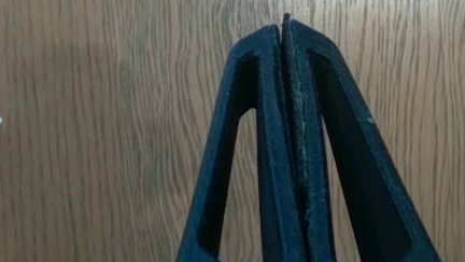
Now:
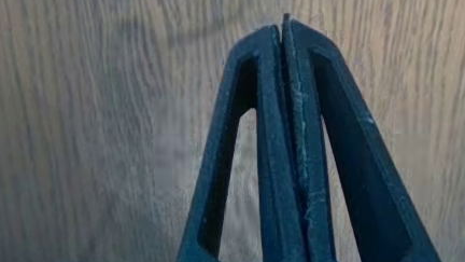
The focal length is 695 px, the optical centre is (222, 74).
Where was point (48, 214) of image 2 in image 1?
out of view
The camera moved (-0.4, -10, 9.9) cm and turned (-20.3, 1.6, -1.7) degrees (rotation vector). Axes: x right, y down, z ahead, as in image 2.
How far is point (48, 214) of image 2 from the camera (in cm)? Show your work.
In image 1: out of view, so can't triangulate
Depth by eye ≈ 48.8 cm
